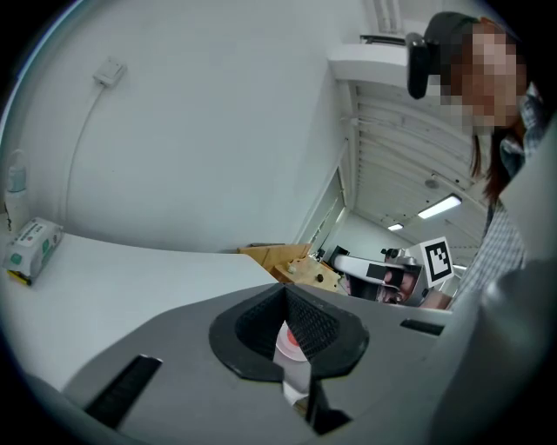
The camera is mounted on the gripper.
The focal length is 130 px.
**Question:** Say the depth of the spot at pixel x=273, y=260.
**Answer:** That's 1.35 m.

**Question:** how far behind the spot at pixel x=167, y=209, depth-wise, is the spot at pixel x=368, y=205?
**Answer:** Close to 3.54 m.

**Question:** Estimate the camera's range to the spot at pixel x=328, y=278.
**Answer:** 1.89 m, roughly.

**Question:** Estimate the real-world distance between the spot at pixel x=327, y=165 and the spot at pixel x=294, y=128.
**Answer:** Just about 0.87 m.

